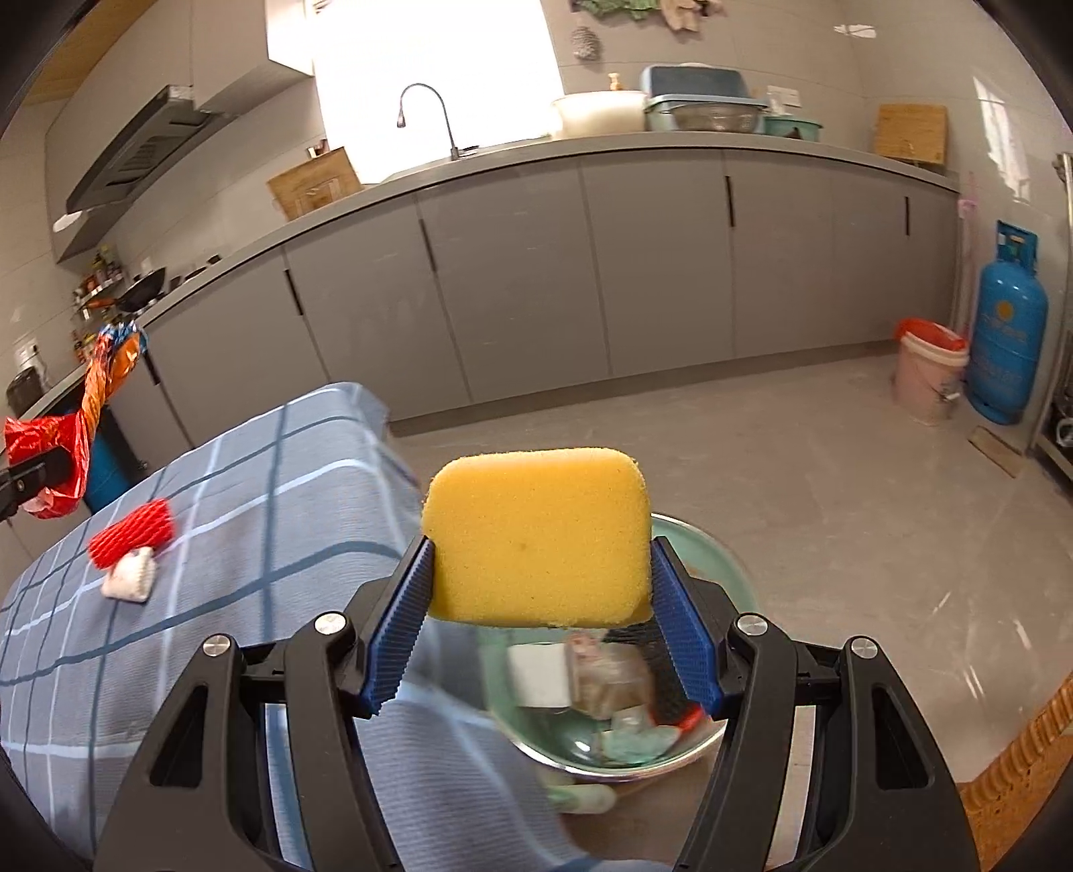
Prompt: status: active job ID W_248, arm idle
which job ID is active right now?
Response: The active job ID is W_248.

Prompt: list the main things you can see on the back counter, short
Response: faucet, wooden boards, basins, tubs

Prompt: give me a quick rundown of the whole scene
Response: It's a kitchen with grey cabinets along the back wall, a bright window above the counter and a shiny tiled floor. In front, a gripper holds a yellow sponge above a round container with assorted items in it. A surface covered with a blue checked cloth is on the left, with a few small items on it.

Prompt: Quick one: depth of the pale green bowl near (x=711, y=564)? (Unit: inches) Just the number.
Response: 12.2

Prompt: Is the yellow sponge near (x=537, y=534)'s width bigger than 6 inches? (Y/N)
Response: N

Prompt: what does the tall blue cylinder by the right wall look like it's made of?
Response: painted metal

